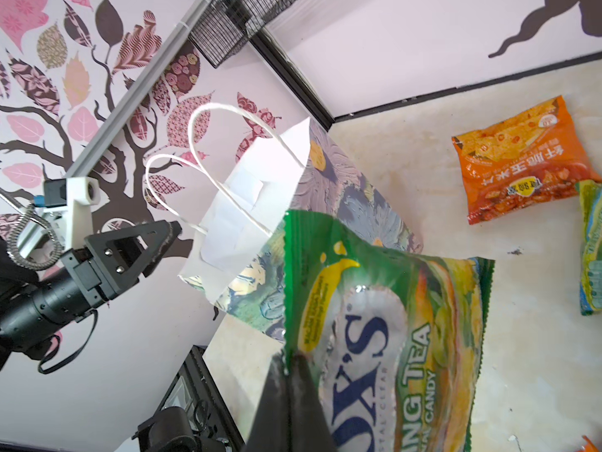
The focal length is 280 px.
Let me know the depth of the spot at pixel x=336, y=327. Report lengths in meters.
Looks like 0.10m.
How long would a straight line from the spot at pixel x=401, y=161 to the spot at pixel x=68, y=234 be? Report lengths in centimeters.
Somewhere around 54cm.
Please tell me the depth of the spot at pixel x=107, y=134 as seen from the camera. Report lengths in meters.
Estimated at 0.55m.
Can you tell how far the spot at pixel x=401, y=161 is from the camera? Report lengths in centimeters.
Its depth is about 56cm.
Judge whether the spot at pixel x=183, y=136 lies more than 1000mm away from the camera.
No
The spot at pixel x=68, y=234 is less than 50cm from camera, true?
Yes
